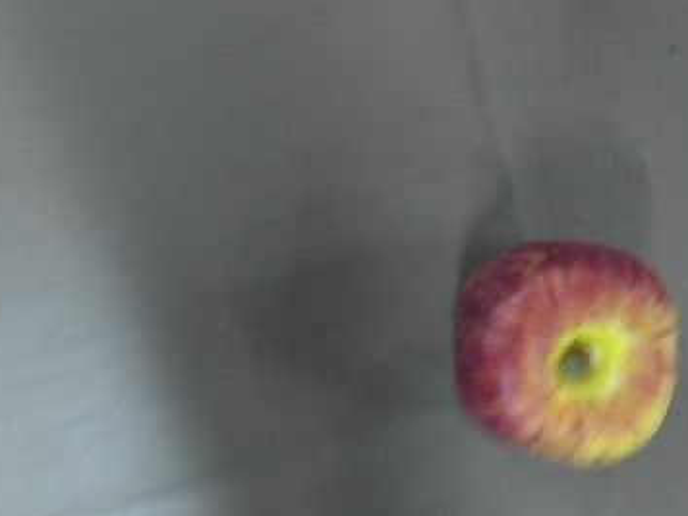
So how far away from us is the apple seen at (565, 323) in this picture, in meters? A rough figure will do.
0.25m
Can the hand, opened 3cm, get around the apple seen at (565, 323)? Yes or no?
no
